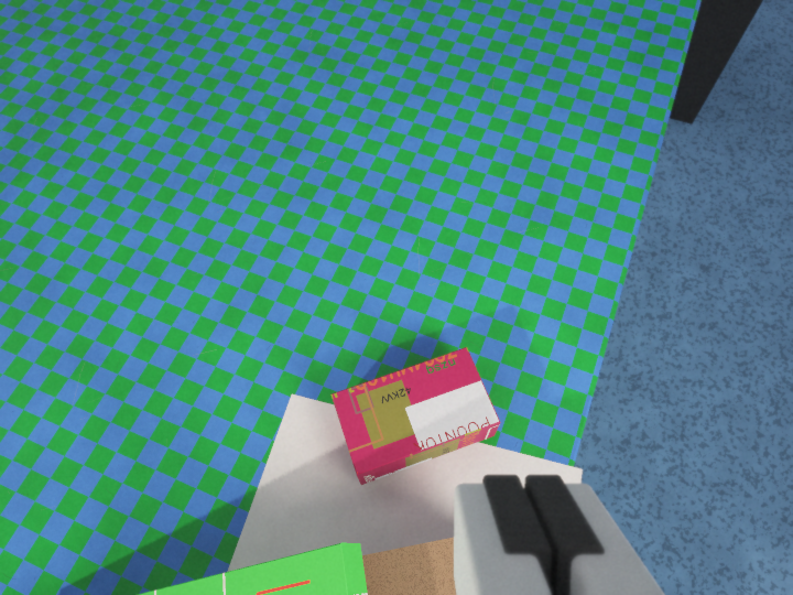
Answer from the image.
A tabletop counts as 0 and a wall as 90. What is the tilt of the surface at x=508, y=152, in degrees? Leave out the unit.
0
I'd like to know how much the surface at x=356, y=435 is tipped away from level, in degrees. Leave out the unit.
0
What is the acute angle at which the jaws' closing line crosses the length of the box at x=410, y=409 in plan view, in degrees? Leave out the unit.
20
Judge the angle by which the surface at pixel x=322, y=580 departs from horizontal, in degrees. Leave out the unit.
24
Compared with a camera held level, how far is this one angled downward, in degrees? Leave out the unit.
63
